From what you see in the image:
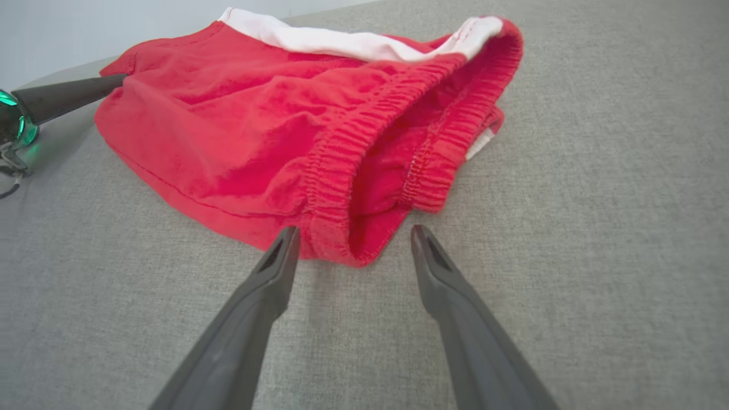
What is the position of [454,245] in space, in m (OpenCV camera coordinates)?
(0.039, 0.018, 0.119)

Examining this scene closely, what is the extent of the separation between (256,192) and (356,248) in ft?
0.177

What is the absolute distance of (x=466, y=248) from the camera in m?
0.118

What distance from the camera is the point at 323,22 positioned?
0.858ft

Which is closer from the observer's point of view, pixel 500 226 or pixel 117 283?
pixel 500 226

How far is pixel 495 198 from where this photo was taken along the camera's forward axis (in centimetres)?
12.6

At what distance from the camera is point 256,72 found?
0.590ft

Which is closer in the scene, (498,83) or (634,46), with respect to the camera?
(498,83)

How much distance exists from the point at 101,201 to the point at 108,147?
54 millimetres

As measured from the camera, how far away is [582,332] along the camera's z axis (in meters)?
0.097

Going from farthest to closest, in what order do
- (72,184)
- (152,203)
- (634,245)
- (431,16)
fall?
(431,16), (72,184), (152,203), (634,245)

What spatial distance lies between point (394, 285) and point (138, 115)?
190 millimetres

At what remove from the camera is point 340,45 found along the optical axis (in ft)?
0.550

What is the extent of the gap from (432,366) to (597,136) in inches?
5.20

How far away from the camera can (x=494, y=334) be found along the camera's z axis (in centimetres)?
6.3

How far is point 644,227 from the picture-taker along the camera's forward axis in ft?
0.356

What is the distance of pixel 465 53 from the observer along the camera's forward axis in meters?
0.109

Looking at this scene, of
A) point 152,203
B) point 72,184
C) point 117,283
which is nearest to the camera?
point 117,283

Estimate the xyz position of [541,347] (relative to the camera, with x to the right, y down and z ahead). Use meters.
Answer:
(0.064, 0.051, 0.098)

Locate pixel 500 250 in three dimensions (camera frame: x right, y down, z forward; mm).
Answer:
(57, 19, 115)

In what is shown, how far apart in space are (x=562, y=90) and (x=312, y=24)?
22.3 centimetres

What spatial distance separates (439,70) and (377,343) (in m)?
0.107

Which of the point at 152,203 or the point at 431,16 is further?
the point at 431,16
